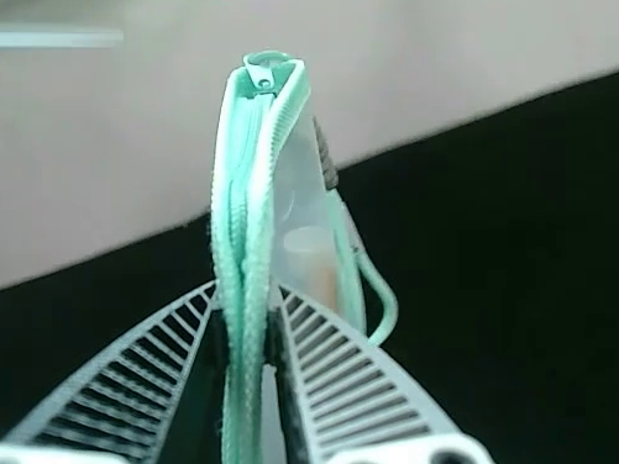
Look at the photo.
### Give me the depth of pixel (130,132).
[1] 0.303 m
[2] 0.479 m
[2]

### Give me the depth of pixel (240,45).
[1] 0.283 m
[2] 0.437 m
[2]

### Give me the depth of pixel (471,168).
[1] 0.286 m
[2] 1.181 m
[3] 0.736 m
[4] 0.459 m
[4]

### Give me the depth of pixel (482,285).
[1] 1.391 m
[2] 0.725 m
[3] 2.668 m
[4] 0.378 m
[4]

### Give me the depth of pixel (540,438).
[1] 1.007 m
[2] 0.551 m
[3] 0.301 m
[3]

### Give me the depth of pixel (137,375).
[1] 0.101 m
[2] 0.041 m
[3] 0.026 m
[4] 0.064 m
[1]

